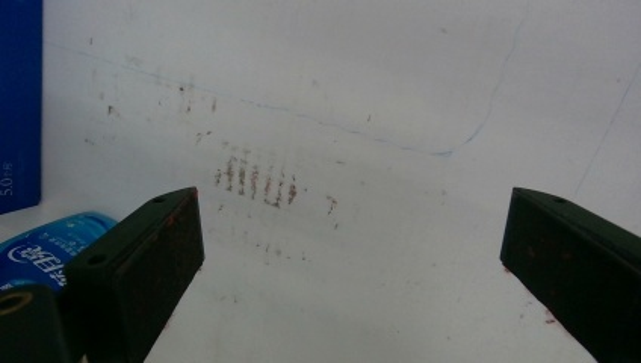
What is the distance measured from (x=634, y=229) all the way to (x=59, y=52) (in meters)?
0.469

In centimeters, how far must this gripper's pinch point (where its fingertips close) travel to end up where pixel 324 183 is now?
14.0

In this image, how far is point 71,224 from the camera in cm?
28.8

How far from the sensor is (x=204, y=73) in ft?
0.848

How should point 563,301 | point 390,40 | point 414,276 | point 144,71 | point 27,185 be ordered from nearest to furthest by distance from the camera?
point 563,301
point 390,40
point 414,276
point 144,71
point 27,185

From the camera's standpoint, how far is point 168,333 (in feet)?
1.089

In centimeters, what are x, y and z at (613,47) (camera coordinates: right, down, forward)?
(16.9, -7.7, 18.8)

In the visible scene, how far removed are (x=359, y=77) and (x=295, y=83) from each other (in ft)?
0.153

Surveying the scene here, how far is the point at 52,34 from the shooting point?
29.6cm

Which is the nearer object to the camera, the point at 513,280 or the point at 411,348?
the point at 513,280

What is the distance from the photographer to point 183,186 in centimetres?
28.6

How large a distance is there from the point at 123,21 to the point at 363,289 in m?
0.299

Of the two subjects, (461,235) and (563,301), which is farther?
(461,235)

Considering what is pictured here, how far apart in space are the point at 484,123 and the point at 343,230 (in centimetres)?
12.5

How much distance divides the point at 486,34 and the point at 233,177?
0.207 metres

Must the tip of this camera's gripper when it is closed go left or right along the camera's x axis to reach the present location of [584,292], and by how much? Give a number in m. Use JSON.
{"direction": "right", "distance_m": 0.046}

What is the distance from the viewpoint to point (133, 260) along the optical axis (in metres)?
0.063

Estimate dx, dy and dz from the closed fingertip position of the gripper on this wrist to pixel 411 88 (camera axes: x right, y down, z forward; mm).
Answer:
(53, -69, 108)

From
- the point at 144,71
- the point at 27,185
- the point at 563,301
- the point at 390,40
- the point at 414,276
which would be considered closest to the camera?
the point at 563,301

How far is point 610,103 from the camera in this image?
19.5cm

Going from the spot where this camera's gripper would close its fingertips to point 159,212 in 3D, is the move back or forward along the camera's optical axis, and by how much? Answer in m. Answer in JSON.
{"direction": "back", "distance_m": 0.035}

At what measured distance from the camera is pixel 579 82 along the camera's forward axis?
0.196 metres

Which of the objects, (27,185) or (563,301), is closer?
(563,301)

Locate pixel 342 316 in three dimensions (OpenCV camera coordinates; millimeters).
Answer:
(19, 113, 274)

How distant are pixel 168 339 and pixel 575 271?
0.366 metres

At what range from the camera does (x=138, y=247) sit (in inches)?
2.59

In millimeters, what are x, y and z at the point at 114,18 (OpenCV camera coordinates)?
(-175, -138, 277)
